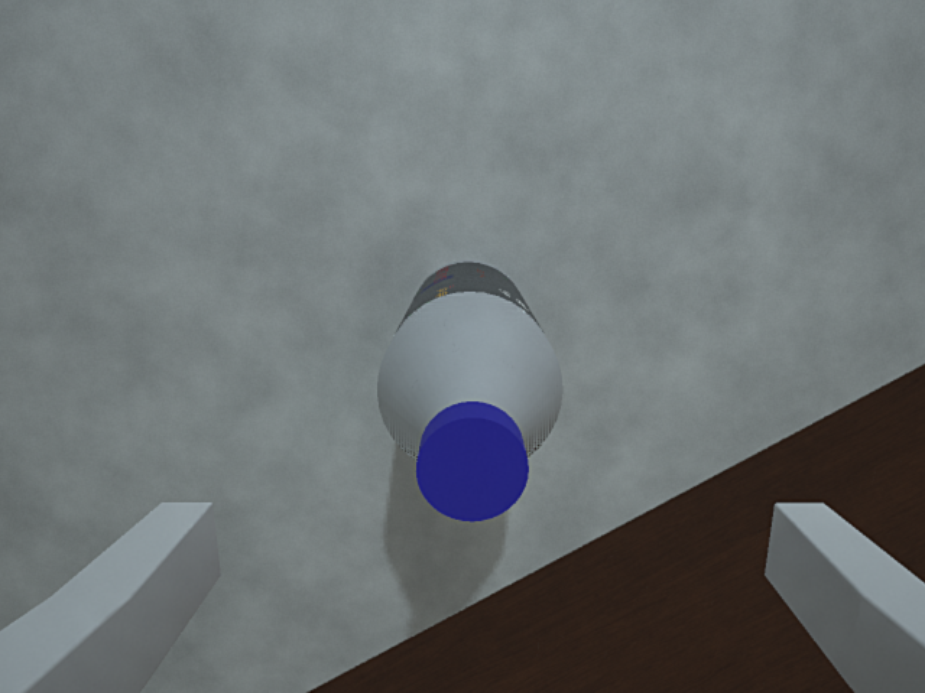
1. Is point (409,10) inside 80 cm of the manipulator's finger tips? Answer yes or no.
yes
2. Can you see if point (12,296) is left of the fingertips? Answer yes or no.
yes
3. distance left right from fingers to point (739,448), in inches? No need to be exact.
right by 7
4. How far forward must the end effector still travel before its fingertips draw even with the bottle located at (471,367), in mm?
74
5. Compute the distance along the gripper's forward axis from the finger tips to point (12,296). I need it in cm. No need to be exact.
25
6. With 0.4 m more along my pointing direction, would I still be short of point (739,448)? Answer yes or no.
no
